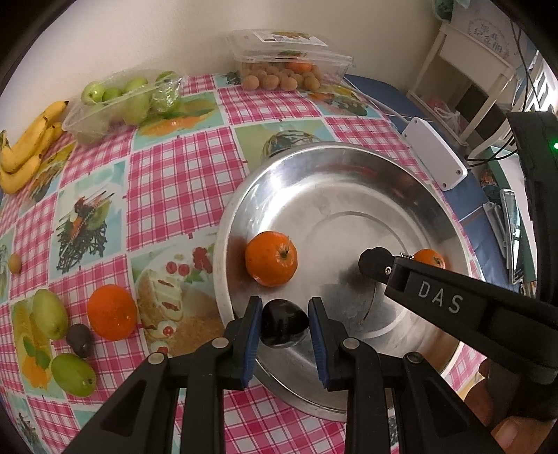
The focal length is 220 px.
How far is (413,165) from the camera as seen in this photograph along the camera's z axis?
24.9 centimetres

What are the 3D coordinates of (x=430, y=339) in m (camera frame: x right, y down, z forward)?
(0.137, 0.087, 0.151)

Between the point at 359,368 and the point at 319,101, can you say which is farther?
the point at 319,101

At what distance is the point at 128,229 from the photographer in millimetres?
157

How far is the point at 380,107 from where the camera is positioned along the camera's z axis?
29.6cm

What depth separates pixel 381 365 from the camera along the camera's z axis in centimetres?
6.6

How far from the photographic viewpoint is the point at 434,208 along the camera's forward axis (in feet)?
0.60

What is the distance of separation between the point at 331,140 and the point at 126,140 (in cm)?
25.9

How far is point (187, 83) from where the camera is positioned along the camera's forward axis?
0.864 ft

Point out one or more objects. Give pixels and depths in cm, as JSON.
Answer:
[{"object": "loose mandarin", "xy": [112, 312], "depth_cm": 10.2}, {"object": "metal basin", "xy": [349, 164], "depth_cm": 19.5}, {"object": "white plastic box", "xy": [436, 157], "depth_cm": 23.2}, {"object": "glossy oilcloth", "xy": [174, 175], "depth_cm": 18.3}, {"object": "dark plum", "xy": [284, 327], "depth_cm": 10.7}]

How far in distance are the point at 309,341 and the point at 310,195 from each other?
0.12 meters

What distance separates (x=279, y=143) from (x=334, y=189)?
0.264ft

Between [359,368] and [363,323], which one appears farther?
[363,323]

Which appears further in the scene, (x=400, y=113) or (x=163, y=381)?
(x=400, y=113)

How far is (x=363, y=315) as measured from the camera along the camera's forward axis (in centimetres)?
15.9

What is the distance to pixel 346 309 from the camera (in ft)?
0.52

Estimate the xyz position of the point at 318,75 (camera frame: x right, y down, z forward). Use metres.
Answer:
(0.057, -0.268, 0.256)

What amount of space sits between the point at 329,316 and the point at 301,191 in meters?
0.11
